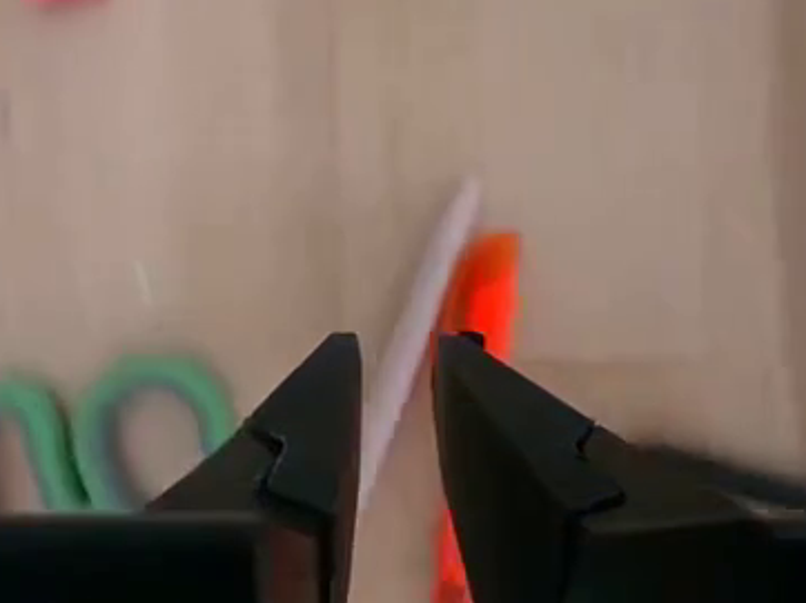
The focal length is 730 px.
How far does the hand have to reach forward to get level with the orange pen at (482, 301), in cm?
Approximately 6.6 cm.
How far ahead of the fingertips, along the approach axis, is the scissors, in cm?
Approximately 5.2 cm.
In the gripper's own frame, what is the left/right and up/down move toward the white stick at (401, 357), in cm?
0.6 cm right / 3.6 cm down.
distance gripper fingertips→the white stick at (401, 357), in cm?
Approximately 7.4 cm.
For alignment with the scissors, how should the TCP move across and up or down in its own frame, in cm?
7.3 cm left / 6.4 cm down.
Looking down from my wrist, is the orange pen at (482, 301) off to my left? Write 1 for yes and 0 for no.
0
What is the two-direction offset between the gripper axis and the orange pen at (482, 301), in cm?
2.5 cm right / 2.1 cm down.
